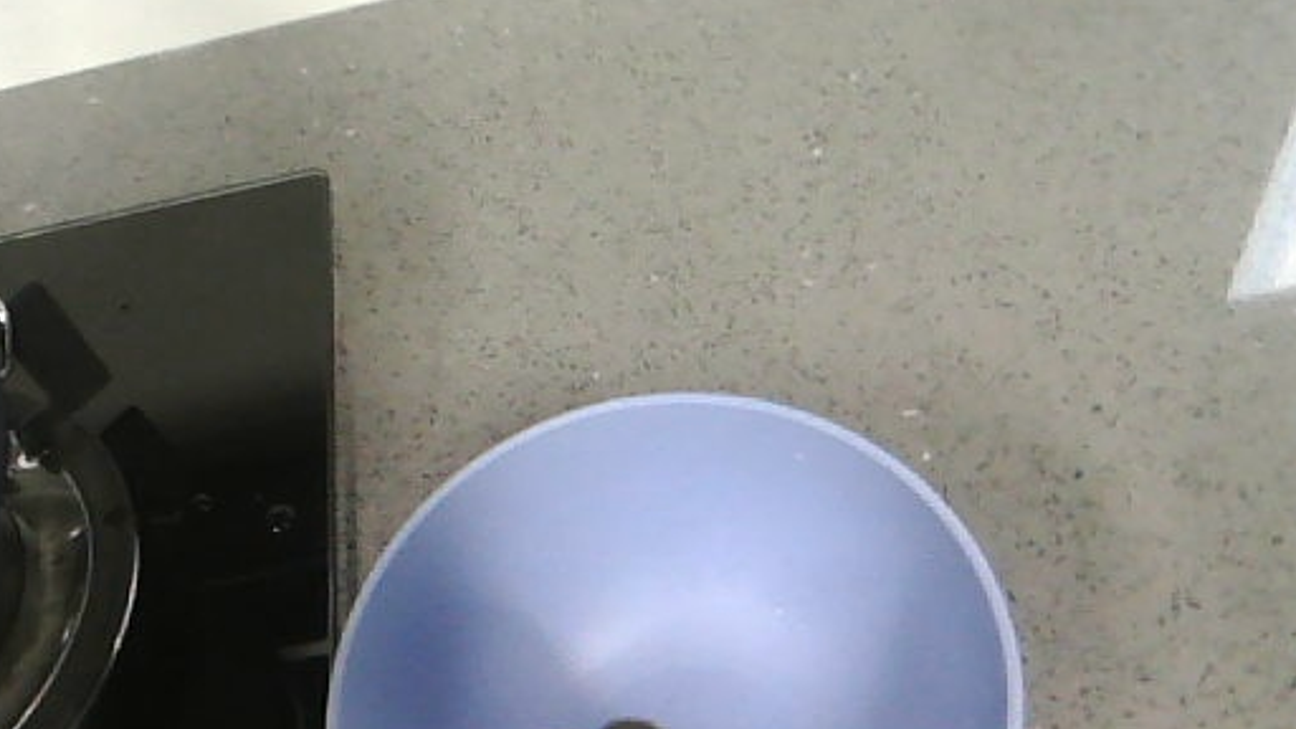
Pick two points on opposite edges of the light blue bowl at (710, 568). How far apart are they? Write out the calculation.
Real size ≈ 15.0 cm
Edges: (340, 642), (1020, 715)
Apparent size = √((1020 - 340)² + (715 - 642)²) = 684 px
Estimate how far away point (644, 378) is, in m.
0.408
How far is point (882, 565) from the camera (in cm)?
30.3
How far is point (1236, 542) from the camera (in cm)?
34.3
